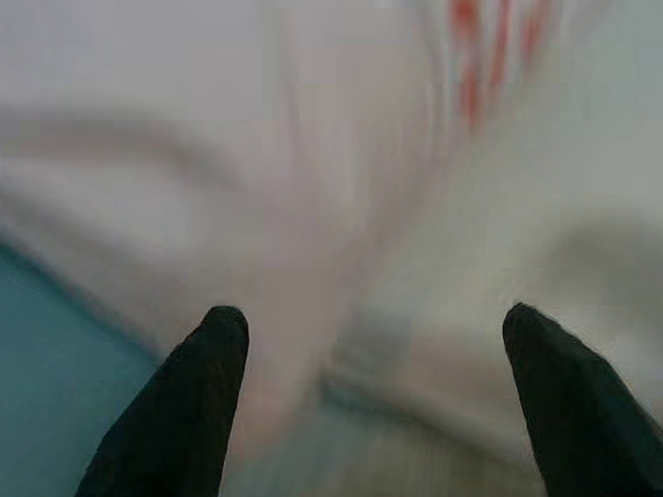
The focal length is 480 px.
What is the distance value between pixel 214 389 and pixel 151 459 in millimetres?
18

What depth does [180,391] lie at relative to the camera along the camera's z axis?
7.7cm

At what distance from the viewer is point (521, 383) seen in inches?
3.84

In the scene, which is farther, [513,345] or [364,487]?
[364,487]

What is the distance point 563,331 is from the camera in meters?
0.092

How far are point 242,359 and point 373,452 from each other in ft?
2.886

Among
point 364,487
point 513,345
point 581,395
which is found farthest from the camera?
point 364,487

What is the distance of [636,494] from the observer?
6.0cm

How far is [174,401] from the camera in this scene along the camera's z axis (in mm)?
75

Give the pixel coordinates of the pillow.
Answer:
(199,110)

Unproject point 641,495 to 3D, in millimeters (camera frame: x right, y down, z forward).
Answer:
(40, 32, 60)

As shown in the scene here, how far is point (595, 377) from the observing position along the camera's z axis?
0.076m

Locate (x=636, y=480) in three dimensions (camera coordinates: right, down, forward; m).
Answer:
(0.040, 0.030, 0.061)

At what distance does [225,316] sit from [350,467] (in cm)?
89.1

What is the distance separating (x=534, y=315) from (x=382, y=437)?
0.879m

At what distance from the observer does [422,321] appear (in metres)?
0.385

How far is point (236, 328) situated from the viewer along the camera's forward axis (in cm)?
10.1
